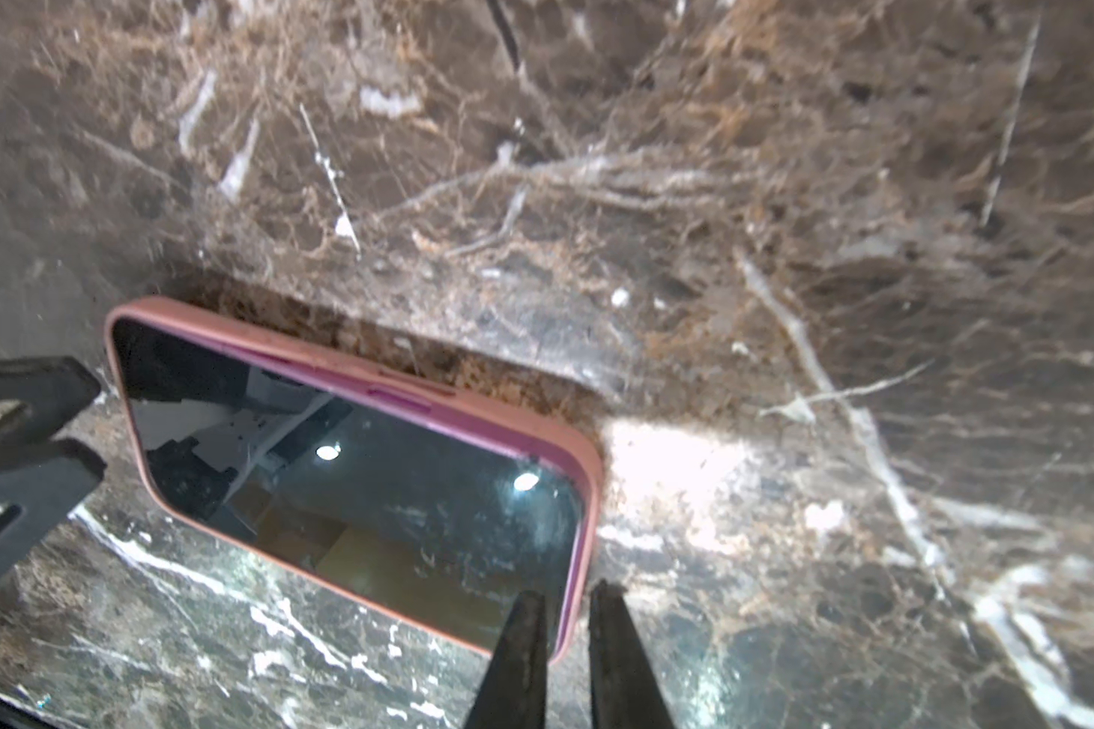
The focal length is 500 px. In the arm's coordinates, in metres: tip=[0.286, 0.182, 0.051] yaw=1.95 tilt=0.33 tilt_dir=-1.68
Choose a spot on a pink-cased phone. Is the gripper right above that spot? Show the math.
Pink-cased phone: pixel (517, 433)
Where the gripper would land: (600, 511)
Error right in the image ≈ -0.021 m
Error up in the image ≈ 0.017 m
Image right, in the arm's axes = (cos(yaw), sin(yaw)) = (cos(1.95), sin(1.95)) = (-0.370, 0.929)
Image up, in the arm's axes = (-sin(yaw), cos(yaw)) = (-0.929, -0.370)
Move = error right * image right + error up * image up = -0.021 * (-0.370, 0.929) + 0.017 * (-0.929, -0.370) = (-0.008, -0.026) m
Goal = tip + move = (0.286, 0.182) + (-0.008, -0.026) = (0.278, 0.156) m
Length of the move = sqrt((-0.008)^2 + (-0.026)^2) = 0.027 m
Lined up (within 0.02 m)? 0.027 >= 0.02, so no
